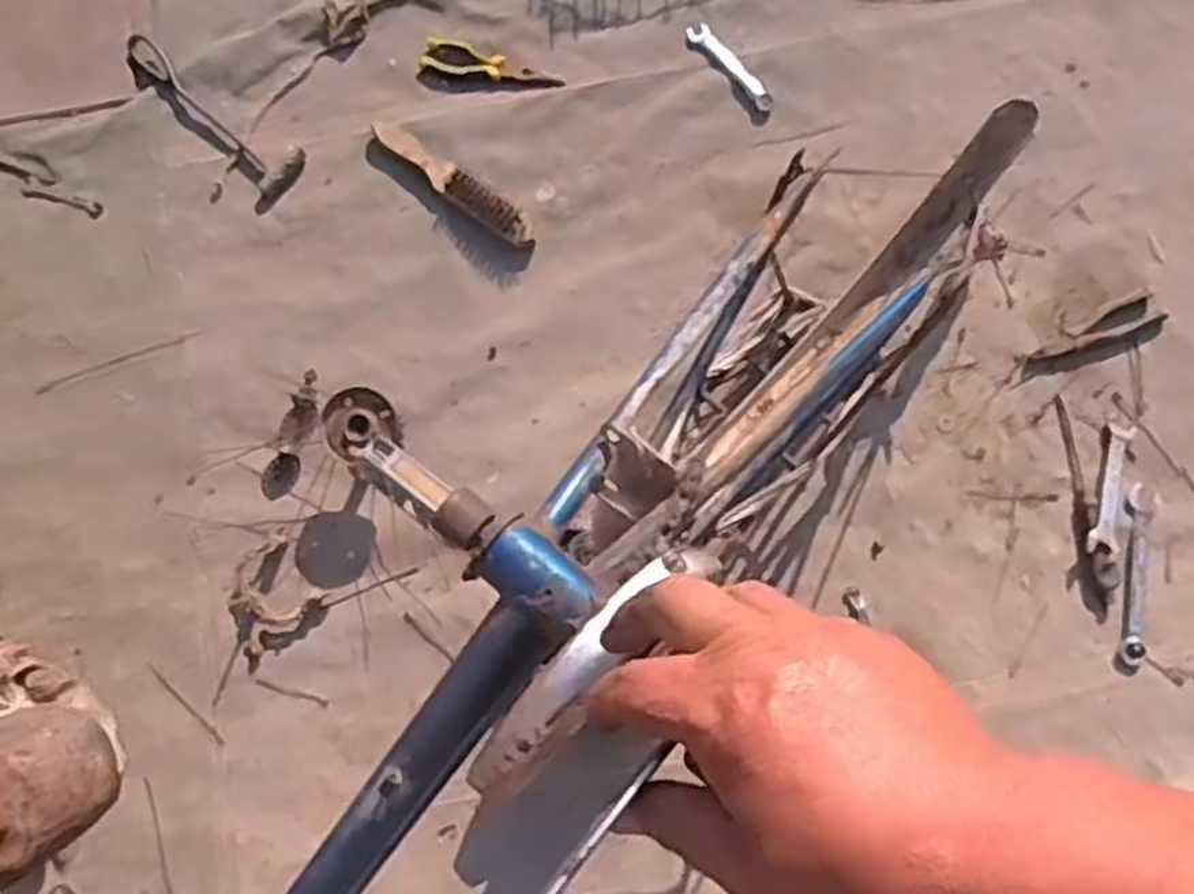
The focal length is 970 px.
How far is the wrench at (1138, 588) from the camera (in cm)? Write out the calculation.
Edge pixels: (1141, 483), (1130, 670)
True size across the view ≈ 20.7 cm
Size in pixels = √((1141 − 1130)² + (670 − 483)²) = 187 px
Distance = focal length × true size ÷ size in pixels = 970 × 20.7 ÷ 187 = 107.4 cm
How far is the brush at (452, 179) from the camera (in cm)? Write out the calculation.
Edge pixels: (371, 124), (534, 240)
True size across the view ≈ 25.0 cm
Size in pixels = √((534 − 371)² + (240 − 124)²) = 200 px
Distance = focal length × true size ÷ size in pixels = 970 × 25.0 ÷ 200 = 121.2 cm
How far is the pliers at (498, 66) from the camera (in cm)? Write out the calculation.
Edge pixels: (419, 57), (564, 81)
True size across the view ≈ 19.0 cm
Size in pixels = √((564 − 419)² + (81 − 57)²) = 147 px
Distance = focal length × true size ÷ size in pixels = 970 × 19.0 ÷ 147 = 125.4 cm
